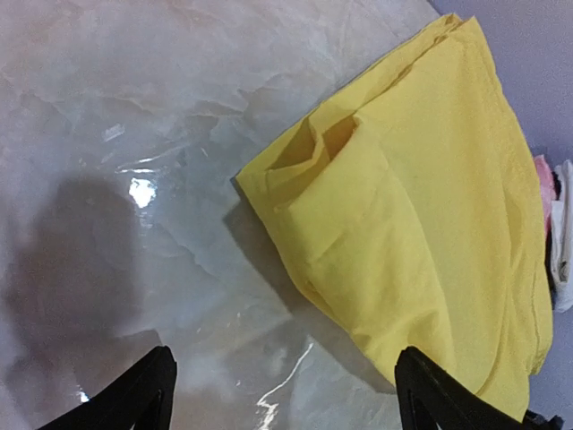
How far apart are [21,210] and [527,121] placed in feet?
1.924

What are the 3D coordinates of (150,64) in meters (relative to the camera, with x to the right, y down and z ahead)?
(-0.056, -0.061, 0.109)

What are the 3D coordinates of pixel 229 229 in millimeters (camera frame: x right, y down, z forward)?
(-23, 8, 127)

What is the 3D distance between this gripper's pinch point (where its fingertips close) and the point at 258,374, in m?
0.049

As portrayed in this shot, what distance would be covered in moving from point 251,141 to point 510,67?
385mm

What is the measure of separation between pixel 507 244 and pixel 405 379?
0.241 metres

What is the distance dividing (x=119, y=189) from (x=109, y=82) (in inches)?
1.71

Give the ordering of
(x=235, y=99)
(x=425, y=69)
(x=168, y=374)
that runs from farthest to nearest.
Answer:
(x=425, y=69) → (x=235, y=99) → (x=168, y=374)

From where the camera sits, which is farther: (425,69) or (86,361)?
(425,69)

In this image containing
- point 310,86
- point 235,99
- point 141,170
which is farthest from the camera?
point 310,86

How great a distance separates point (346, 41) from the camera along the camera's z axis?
0.543 feet

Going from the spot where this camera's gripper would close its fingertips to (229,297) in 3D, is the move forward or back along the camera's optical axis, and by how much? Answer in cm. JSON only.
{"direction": "forward", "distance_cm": 3.4}

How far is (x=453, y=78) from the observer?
215 millimetres

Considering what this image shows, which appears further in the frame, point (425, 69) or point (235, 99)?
point (425, 69)

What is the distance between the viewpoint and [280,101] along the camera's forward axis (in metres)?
0.141

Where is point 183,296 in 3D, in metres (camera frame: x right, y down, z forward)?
(-0.041, 0.035, 0.116)

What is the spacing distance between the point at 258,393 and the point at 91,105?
0.488 feet

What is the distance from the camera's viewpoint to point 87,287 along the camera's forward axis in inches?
3.79

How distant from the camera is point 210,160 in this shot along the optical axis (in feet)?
0.404

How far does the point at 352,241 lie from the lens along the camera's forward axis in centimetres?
12.0

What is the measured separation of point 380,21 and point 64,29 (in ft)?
0.646

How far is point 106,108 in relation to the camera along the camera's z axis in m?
0.101

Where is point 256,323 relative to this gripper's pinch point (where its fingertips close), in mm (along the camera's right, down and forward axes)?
(-13, -1, 40)

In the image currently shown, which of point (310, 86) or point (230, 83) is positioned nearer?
point (230, 83)

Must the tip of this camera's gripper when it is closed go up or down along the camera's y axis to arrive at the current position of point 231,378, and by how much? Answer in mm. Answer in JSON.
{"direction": "down", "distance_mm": 25}

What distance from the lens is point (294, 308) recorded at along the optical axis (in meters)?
0.142

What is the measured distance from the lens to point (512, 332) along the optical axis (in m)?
0.254
